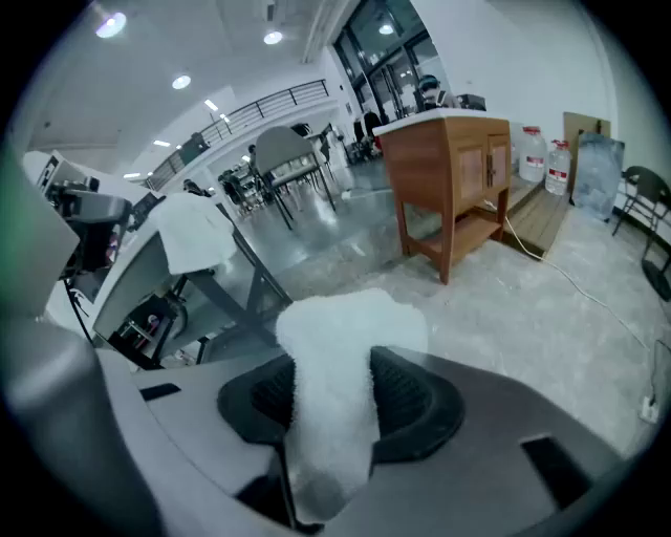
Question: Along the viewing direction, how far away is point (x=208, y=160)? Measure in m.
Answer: The depth is 4.064 m.

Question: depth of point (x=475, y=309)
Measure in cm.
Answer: It's 58.6 cm away.

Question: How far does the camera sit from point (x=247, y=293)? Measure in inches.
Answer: 19.4 in from the camera.

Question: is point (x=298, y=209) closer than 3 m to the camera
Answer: Yes.

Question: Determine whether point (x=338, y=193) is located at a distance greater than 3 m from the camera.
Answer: No.

